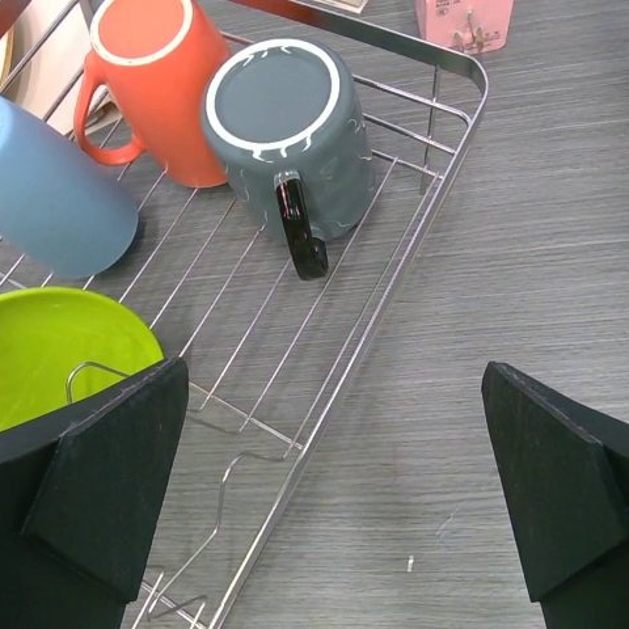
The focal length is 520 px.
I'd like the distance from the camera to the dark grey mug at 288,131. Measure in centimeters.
~25.2 cm
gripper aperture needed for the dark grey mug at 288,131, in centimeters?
~8.0 cm
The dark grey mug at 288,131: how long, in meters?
~0.119 m
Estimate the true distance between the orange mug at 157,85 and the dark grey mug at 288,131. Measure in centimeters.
~8.1 cm
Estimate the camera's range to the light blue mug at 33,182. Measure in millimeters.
~270 mm
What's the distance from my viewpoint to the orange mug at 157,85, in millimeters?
~272 mm
